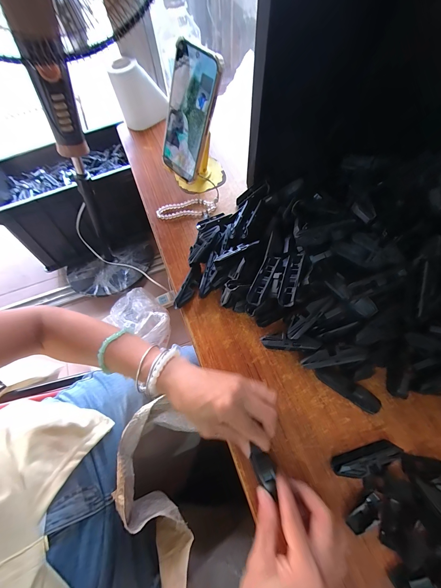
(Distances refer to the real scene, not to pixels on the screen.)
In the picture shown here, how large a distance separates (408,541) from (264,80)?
51.0 cm

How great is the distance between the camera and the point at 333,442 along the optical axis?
0.283 metres

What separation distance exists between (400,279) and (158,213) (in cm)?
37.0

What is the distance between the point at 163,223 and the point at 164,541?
455 millimetres

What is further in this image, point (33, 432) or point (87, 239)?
point (87, 239)

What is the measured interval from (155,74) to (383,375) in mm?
725

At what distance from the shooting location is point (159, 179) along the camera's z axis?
486 millimetres

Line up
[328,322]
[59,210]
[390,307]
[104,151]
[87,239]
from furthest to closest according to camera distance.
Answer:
[104,151] > [87,239] > [59,210] > [328,322] > [390,307]

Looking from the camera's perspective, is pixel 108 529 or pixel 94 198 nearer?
pixel 108 529

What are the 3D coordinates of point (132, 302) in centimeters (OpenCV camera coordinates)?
(-33.4, 3.4, 95.4)

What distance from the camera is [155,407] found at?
0.382 metres

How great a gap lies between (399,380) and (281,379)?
134 millimetres

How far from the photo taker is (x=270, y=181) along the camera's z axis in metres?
0.423

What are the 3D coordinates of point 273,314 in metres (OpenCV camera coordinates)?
(0.070, 0.028, 0.336)

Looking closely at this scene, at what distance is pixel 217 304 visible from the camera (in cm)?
36.8

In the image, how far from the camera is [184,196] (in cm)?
45.6

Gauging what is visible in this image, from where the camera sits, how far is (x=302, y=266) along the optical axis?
31.4 centimetres

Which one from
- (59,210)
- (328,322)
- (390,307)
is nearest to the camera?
(390,307)

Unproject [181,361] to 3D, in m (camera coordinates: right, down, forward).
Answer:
(-0.047, 0.083, 0.310)

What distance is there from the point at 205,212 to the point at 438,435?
17.10 inches

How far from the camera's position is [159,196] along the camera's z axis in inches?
18.61

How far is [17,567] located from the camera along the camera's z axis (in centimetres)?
22.5

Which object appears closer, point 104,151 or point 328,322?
point 328,322
